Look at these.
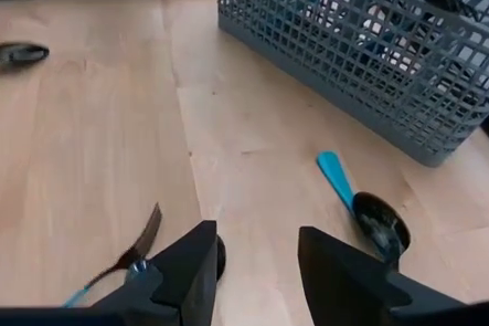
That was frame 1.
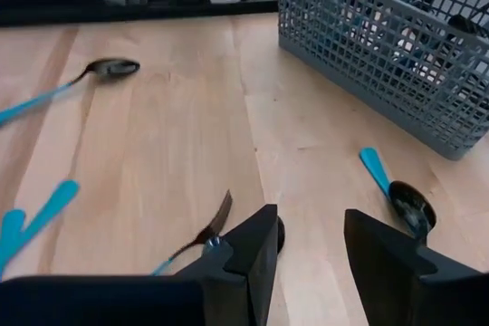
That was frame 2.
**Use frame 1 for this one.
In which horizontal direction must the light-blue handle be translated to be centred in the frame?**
left

